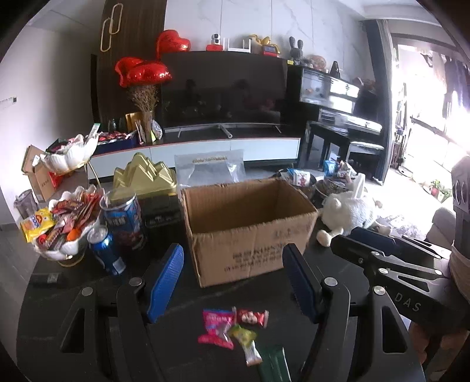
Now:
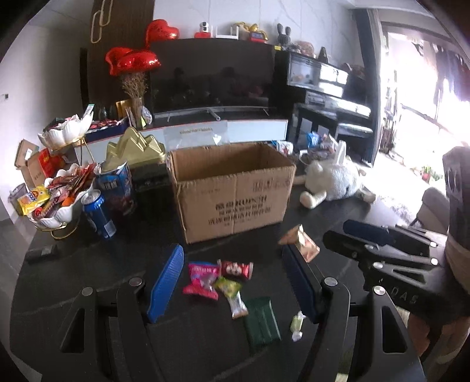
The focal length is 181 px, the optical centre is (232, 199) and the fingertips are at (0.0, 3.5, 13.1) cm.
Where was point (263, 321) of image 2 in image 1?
[276, 367]
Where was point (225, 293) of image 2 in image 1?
[240, 341]
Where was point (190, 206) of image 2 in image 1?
[206, 256]
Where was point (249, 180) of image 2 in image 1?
[270, 230]
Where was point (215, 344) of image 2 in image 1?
out of view
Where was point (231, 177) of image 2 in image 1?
[251, 229]
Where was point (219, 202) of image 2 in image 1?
[237, 251]
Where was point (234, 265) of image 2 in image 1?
[250, 313]
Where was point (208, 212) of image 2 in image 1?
[224, 261]
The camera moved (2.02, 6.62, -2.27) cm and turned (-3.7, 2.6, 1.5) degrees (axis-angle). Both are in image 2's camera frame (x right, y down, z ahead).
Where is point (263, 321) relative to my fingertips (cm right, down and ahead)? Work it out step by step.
Match in image 1: (276, 367)
Lens distortion: too large to triangulate
Depth by eye ≈ 23.4 cm
Right of the camera ≈ 4.8 cm
Down from the camera ≈ 19.0 cm
From the fingertips = (right, down, depth) − fingertips = (4.8, 19.0, 23.4) − (0.0, 3.5, 13.1) = (4.8, 15.5, 10.3) cm
If I closed now, would that point be between the fingertips? no
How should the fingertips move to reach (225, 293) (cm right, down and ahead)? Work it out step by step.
Match in image 1: (240, 341)
Lens distortion: too large to triangulate
Depth by eye ≈ 27.3 cm
Right of the camera ≈ -1.2 cm
Down from the camera ≈ 15.6 cm
From the fingertips = (right, down, depth) − fingertips = (-1.2, 15.6, 27.3) − (0.0, 3.5, 13.1) = (-1.2, 12.1, 14.2) cm
If I closed now, would that point be between the fingertips? no
